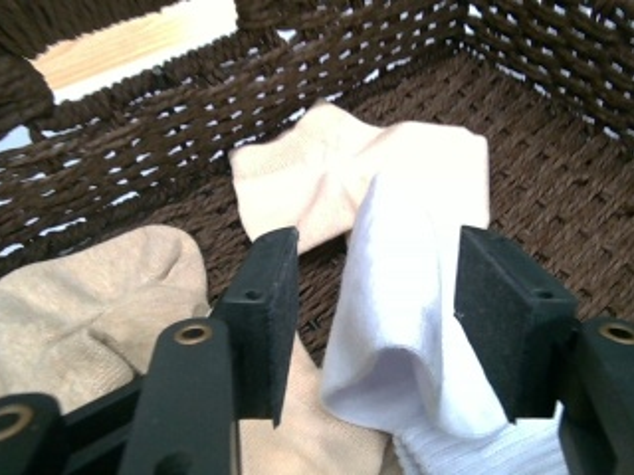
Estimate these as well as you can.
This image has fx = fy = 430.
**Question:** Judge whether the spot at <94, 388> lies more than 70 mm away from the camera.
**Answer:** yes

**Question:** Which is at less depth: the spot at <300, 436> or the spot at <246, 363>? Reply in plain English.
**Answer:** Comparing the spot at <300, 436> and the spot at <246, 363>, the smaller distance from the camera belongs to the spot at <246, 363>.

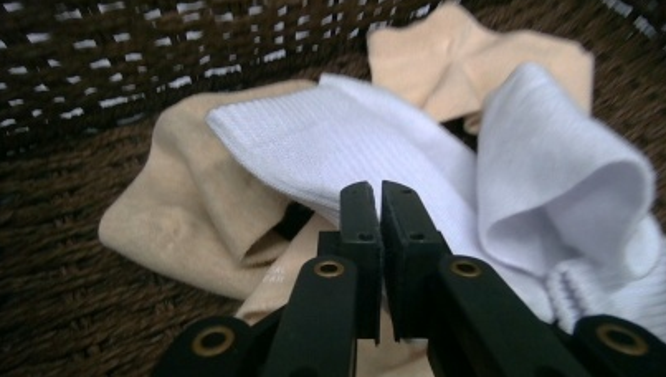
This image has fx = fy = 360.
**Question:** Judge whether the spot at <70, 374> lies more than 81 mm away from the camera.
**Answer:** yes

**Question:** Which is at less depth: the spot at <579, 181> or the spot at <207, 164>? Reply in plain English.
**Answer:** Comparing the spot at <579, 181> and the spot at <207, 164>, the smaller distance from the camera belongs to the spot at <579, 181>.

